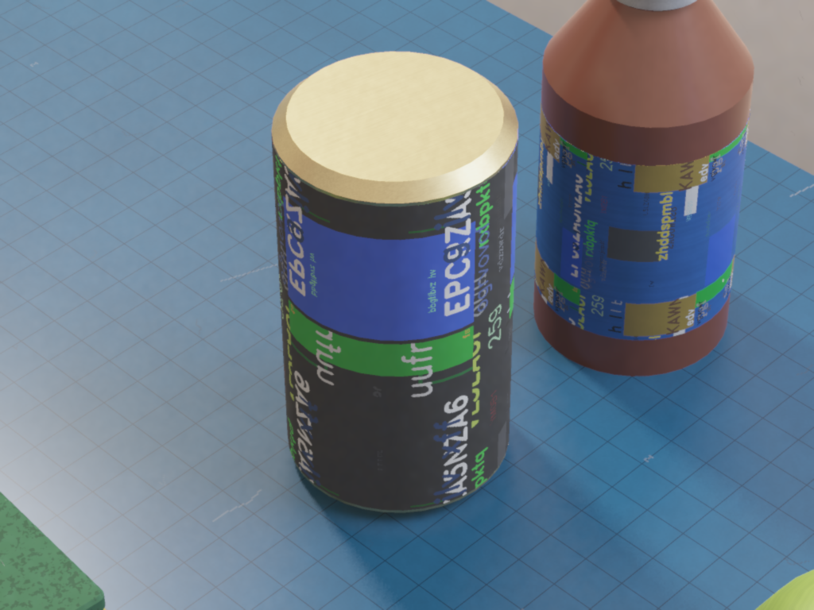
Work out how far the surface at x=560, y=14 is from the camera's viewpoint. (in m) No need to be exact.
1.11 metres

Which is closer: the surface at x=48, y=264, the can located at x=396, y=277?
the can located at x=396, y=277

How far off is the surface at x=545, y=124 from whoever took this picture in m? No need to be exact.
0.71 metres

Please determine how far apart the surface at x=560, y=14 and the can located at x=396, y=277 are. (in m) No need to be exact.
0.49 metres

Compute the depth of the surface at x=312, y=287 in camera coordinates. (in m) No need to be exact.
0.65 metres

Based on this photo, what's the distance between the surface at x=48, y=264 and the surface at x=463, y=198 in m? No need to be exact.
0.21 metres

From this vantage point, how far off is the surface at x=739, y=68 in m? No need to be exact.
0.70 metres

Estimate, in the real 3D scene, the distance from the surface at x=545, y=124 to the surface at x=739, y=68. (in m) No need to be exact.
0.06 metres

